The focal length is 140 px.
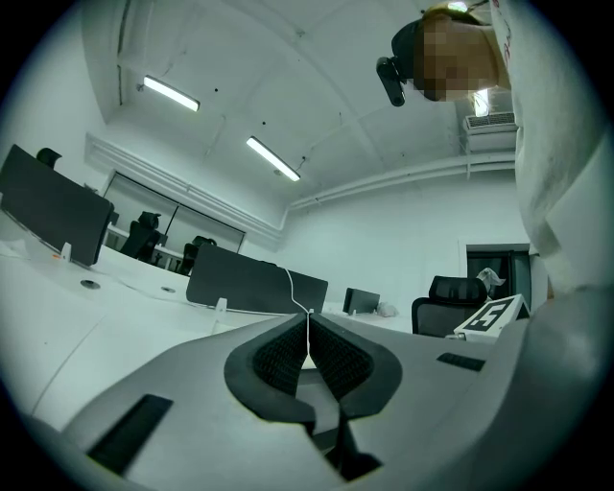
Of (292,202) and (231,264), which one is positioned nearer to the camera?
(231,264)

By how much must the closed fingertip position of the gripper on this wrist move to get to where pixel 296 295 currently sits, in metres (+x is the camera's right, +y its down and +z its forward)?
(-0.058, 0.243, 0.673)

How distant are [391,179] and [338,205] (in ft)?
4.191

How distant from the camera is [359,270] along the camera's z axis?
2318 millimetres

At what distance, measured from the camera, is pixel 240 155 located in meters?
2.926

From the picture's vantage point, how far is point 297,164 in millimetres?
3037

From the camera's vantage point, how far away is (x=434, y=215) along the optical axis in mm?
1746

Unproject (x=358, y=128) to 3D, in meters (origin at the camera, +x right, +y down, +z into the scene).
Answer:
(0.825, -1.813, 1.847)

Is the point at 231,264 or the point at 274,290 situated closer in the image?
the point at 231,264

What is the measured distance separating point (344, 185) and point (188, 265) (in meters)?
3.273

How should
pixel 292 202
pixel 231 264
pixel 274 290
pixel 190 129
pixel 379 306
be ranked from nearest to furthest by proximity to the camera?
pixel 231 264, pixel 274 290, pixel 379 306, pixel 190 129, pixel 292 202

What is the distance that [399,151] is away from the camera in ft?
6.765

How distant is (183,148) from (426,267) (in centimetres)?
498.6

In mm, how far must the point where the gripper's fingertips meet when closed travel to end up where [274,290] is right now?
625

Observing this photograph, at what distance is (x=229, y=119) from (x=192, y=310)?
3.233 metres

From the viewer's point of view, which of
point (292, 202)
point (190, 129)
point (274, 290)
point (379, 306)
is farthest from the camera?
point (292, 202)

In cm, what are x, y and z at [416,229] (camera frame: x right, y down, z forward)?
(168.7, -20.6, 188.2)

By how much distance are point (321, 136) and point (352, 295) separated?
2624 millimetres

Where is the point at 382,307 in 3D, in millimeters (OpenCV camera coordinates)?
(922, 776, 1543)

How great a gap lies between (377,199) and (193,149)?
4.087 meters

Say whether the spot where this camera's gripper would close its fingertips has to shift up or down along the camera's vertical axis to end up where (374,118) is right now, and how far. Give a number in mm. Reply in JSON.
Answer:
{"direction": "up", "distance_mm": 1966}

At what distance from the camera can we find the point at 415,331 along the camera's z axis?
2.049ft

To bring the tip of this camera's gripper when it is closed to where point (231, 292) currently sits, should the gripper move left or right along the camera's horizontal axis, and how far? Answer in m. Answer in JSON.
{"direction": "left", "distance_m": 0.318}

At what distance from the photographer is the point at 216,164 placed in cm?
280.6

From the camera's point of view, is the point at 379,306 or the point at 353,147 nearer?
the point at 379,306

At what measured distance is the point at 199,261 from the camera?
18.60 inches

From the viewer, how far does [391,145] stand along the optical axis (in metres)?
2.004
